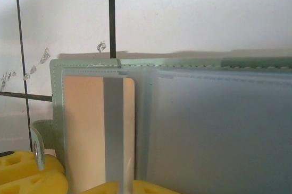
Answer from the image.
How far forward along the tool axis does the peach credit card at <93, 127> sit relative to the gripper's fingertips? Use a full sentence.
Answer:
For the fingertips to be even with the peach credit card at <93, 127>, the arm must advance 0.033 m.
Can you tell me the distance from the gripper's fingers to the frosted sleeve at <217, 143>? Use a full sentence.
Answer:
From the end effector fingertips to the frosted sleeve at <217, 143> it is 0.044 m.
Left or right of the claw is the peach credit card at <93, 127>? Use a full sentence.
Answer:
The side of the gripper that the peach credit card at <93, 127> is on is the left.
